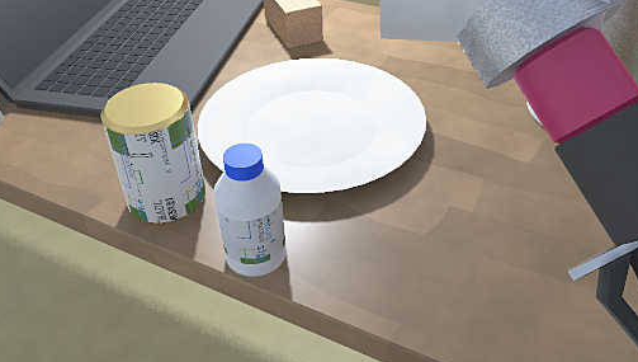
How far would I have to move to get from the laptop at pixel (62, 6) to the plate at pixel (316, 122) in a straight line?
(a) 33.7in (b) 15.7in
(b) 15.7in
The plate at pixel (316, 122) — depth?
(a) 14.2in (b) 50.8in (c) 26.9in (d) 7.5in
(c) 26.9in
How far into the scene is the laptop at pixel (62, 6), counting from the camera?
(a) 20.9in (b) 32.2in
(b) 32.2in
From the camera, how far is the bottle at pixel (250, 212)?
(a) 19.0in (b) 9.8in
(a) 19.0in
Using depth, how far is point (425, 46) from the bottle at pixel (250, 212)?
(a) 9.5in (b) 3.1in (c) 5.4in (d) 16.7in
(d) 16.7in
